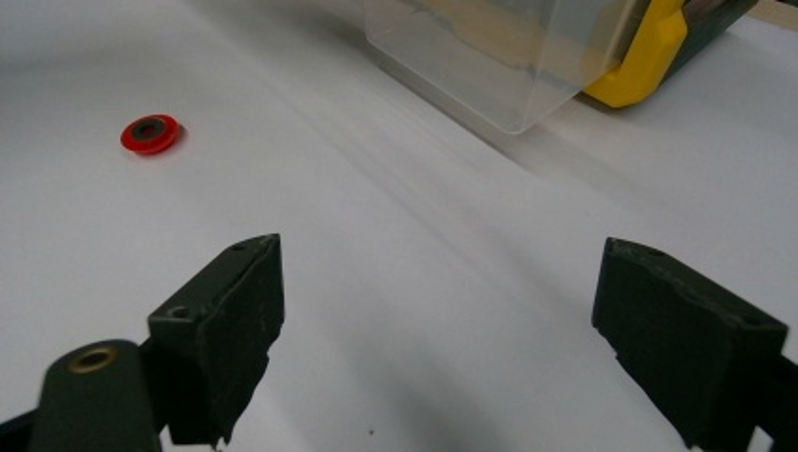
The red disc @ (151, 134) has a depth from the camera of 0.221 m.
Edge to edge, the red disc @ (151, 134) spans 0.029 m.
